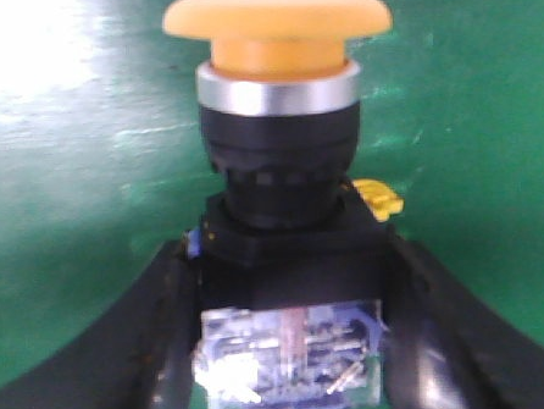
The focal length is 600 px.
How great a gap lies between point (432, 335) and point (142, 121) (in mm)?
100

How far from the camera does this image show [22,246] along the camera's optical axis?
0.169 meters

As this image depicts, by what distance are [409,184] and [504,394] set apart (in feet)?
0.326

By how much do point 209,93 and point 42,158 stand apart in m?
0.076

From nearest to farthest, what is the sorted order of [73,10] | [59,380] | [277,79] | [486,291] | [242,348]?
[59,380], [277,79], [242,348], [73,10], [486,291]

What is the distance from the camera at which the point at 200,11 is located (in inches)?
3.91

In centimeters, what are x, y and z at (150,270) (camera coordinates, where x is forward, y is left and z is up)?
(10.9, 2.2, -1.2)

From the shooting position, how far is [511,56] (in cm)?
15.9

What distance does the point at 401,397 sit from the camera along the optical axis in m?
0.109

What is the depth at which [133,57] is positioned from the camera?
15.7cm

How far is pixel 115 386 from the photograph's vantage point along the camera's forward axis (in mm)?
75

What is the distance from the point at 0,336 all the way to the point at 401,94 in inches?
5.15

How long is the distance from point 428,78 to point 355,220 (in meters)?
0.064

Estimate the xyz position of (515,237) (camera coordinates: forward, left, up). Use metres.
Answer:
(0.176, -0.071, -0.010)

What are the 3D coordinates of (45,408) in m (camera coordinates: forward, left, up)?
(0.071, 0.025, -0.023)

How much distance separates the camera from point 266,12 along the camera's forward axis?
9.6cm

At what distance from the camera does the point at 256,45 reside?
10.1 centimetres

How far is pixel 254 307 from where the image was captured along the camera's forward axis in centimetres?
11.3

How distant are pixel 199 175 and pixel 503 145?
0.281ft

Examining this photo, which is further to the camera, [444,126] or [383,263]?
[444,126]

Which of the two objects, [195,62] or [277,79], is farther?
[195,62]

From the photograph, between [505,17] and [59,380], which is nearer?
[59,380]

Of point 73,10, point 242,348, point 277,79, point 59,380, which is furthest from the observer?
point 73,10
